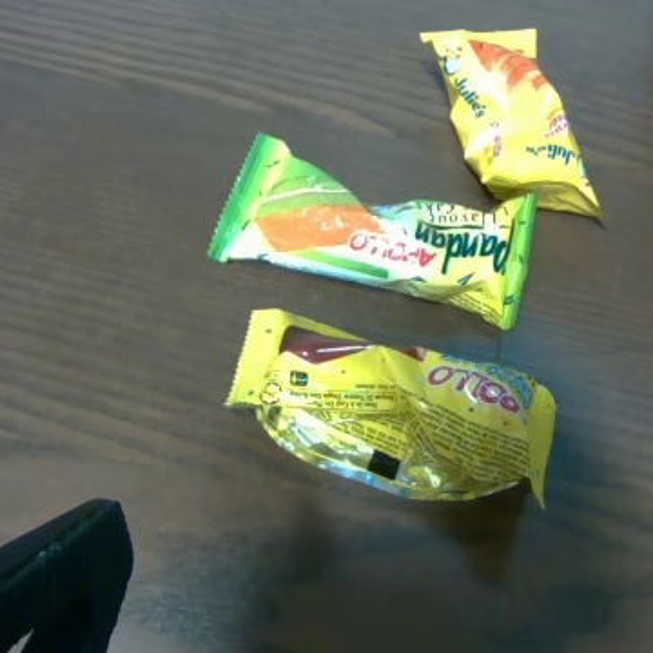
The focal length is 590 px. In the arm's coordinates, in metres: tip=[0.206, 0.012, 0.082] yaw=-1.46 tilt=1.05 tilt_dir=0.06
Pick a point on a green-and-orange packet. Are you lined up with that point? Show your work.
Green-and-orange packet: pixel (436, 251)
Where the gripper would land, going straight down: (358, 618)
Offset right in the image ≈ 0.023 m
Offset up in the image ≈ 0.123 m
Image right, in the arm's axes = (cos(yaw), sin(yaw)) = (cos(-1.46), sin(-1.46)) = (0.111, -0.994)
Image up, in the arm's axes = (-sin(yaw), cos(yaw)) = (0.994, 0.111)
Move = offset right · image right + offset up · image up = 0.023 · (0.111, -0.994) + 0.123 · (0.994, 0.111) = (0.125, -0.009) m
Target = tip + move = (0.206, 0.012) + (0.125, -0.009) = (0.331, 0.003) m
Distance to move = √(0.125² + (-0.009)²) = 0.125 m
Lined up (within 0.02 m)? 0.125 ≥ 0.02, so no
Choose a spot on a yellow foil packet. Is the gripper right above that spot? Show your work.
Yellow foil packet: pixel (423, 423)
Where the gripper would land, going straight down: (358, 618)
Offset right in the image ≈ 0.017 m
Offset up in the image ≈ 0.052 m
Image right, in the arm's axes = (cos(yaw), sin(yaw)) = (cos(-1.46), sin(-1.46)) = (0.111, -0.994)
Image up, in the arm's axes = (-sin(yaw), cos(yaw)) = (0.994, 0.111)
Move = offset right · image right + offset up · image up = 0.017 · (0.111, -0.994) + 0.052 · (0.994, 0.111) = (0.054, -0.011) m
Target = tip + move = (0.206, 0.012) + (0.054, -0.011) = (0.260, 0.001) m
Distance to move = √(0.054² + (-0.011)²) = 0.055 m
Lined up (within 0.02 m)? 0.055 ≥ 0.02, so no
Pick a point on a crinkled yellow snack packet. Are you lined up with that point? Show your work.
Crinkled yellow snack packet: pixel (521, 151)
Where the gripper would land, going straight down: (358, 618)
Offset right in the image ≈ 0.061 m
Offset up in the image ≈ 0.180 m
Image right, in the arm's axes = (cos(yaw), sin(yaw)) = (cos(-1.46), sin(-1.46)) = (0.111, -0.994)
Image up, in the arm's axes = (-sin(yaw), cos(yaw)) = (0.994, 0.111)
Move = offset right · image right + offset up · image up = 0.061 · (0.111, -0.994) + 0.180 · (0.994, 0.111) = (0.186, -0.041) m
Target = tip + move = (0.206, 0.012) + (0.186, -0.041) = (0.392, -0.029) m
Distance to move = √(0.186² + (-0.041)²) = 0.190 m
Lined up (within 0.02 m)? 0.190 ≥ 0.02, so no
